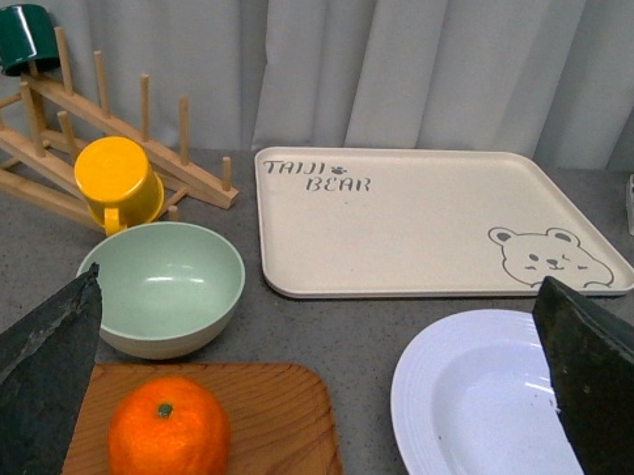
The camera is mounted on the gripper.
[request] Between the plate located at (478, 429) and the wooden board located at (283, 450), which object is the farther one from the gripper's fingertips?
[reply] The plate.
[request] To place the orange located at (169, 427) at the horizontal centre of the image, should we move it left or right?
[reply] Right.
